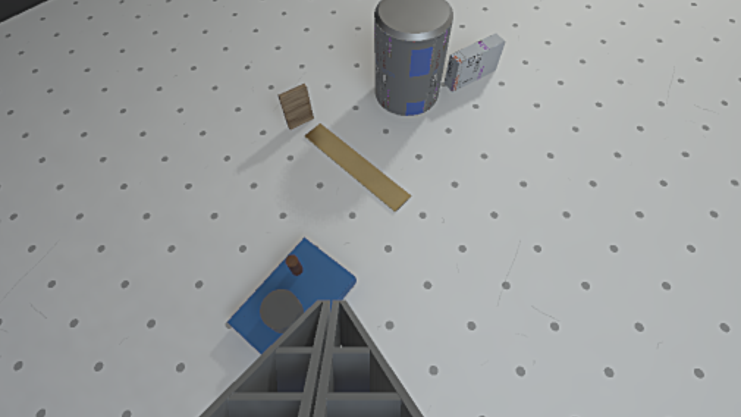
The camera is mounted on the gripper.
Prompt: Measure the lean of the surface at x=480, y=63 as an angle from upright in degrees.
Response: 0

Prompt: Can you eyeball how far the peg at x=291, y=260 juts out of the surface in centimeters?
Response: 2.4

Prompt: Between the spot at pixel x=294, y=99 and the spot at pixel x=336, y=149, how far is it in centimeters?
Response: 6.8

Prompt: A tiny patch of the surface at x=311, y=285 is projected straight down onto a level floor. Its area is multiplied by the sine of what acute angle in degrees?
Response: 90

